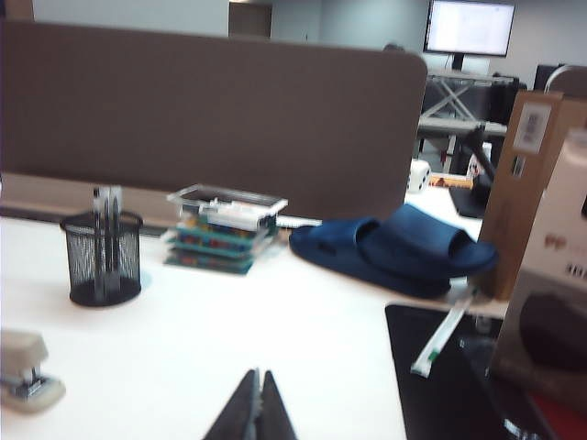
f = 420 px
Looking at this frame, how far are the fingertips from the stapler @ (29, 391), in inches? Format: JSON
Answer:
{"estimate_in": 14.1}
